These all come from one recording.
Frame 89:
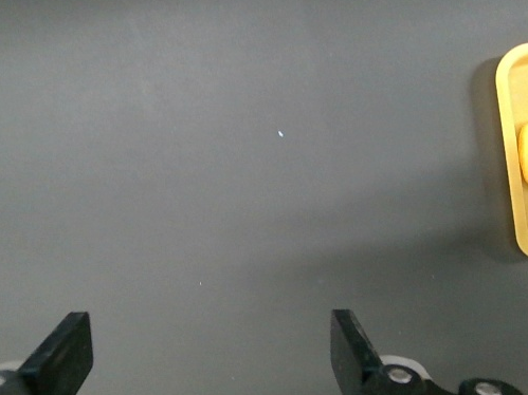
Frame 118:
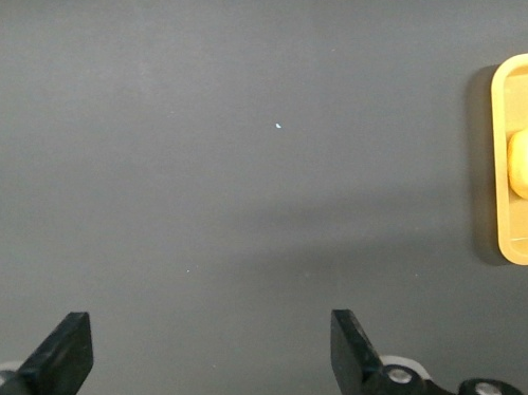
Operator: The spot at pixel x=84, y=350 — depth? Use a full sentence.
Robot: Seen from the camera, the spot at pixel x=84, y=350 lies at a depth of 144 mm.
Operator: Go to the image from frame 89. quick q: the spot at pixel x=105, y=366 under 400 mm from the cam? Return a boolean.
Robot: False
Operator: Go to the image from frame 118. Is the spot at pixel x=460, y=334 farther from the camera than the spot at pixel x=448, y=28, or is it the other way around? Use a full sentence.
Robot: Checking the spot at pixel x=460, y=334 against the spot at pixel x=448, y=28, the farther from the camera turns out to be the spot at pixel x=460, y=334.
